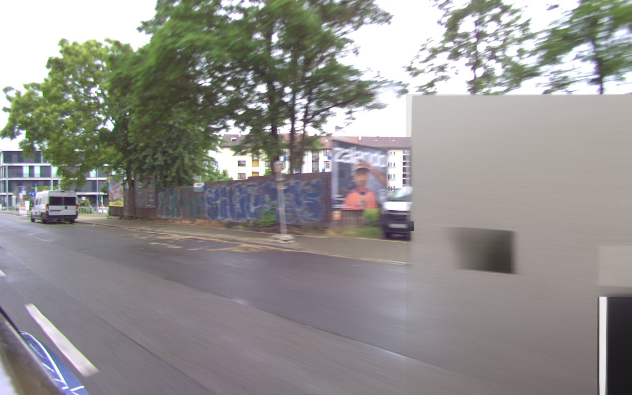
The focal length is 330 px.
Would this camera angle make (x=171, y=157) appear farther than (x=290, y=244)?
Yes

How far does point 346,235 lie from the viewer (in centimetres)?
1227

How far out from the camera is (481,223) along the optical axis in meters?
14.8

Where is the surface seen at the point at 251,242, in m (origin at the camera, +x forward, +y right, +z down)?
(11.97, -2.16, 1.63)

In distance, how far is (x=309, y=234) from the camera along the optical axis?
506 inches

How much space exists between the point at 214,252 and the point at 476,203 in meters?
11.6

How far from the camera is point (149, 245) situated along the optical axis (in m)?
12.6

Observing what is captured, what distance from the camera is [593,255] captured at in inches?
291

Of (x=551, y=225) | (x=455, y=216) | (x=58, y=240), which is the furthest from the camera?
(x=58, y=240)

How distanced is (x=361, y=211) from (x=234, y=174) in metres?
63.4

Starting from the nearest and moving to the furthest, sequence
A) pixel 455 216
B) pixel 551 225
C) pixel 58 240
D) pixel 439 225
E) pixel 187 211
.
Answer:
pixel 551 225 → pixel 439 225 → pixel 455 216 → pixel 58 240 → pixel 187 211

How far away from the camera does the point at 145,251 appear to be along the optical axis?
1113 cm

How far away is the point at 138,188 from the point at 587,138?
259 feet

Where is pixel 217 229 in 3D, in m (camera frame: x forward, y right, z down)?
(17.13, -4.89, 1.70)

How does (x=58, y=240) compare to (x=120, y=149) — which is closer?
(x=58, y=240)

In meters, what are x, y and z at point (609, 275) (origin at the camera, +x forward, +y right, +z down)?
(5.88, 5.34, 1.38)

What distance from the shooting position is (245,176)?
73847 millimetres

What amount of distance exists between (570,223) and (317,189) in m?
7.81

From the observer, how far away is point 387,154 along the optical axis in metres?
14.7

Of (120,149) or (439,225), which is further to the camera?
(120,149)

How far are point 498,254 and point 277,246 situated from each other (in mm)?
6347

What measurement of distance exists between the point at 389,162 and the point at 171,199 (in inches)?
554

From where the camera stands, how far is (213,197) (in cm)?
1764
